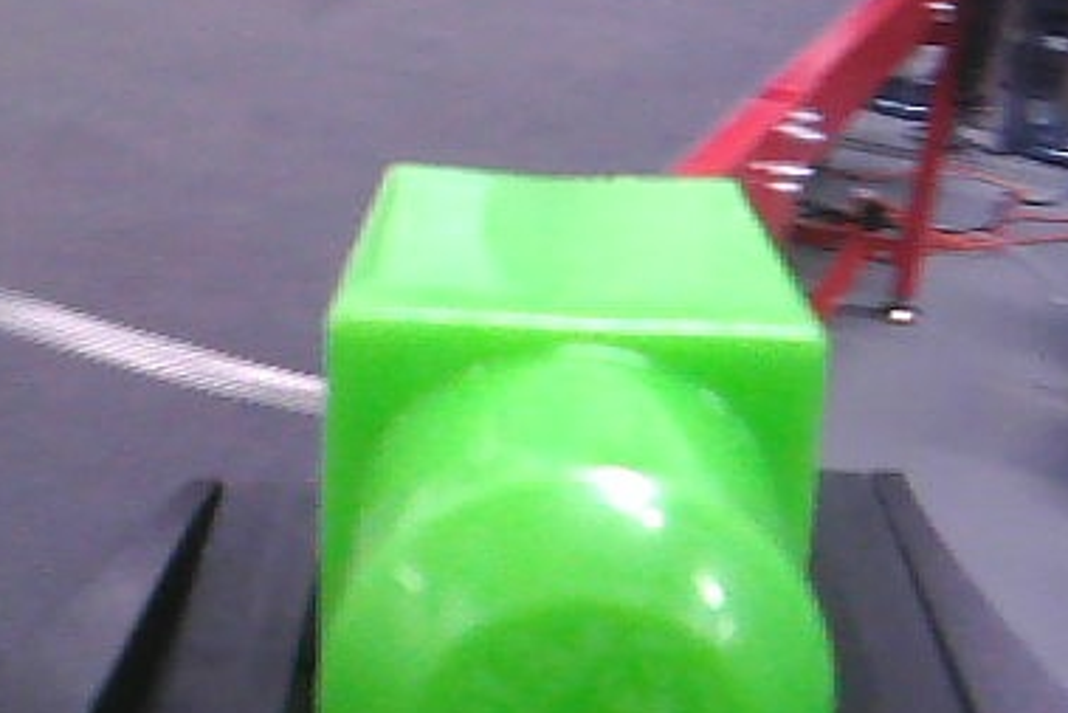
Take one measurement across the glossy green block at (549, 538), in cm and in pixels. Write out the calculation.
Real span: about 3.2 cm
Edge pixels: (322, 538), (807, 538)
Span in the image = 807 - 322 = 485 px
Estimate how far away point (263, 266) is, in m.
0.782
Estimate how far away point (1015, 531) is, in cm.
207.3
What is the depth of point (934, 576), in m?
0.104
